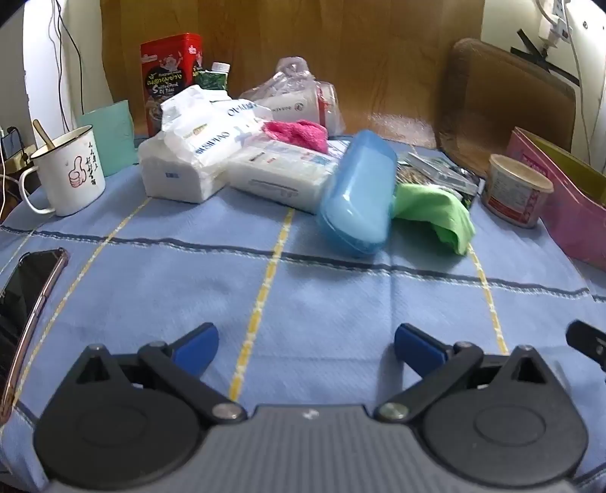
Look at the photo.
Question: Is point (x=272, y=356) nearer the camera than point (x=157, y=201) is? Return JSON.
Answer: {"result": true}

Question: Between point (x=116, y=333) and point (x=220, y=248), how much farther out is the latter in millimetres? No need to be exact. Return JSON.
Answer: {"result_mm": 58}

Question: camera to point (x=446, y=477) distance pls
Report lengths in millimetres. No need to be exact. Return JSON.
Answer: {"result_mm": 35}

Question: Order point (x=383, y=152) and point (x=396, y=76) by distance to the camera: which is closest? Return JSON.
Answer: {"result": "point (x=383, y=152)"}

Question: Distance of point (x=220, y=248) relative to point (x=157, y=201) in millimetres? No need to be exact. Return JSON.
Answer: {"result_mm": 112}

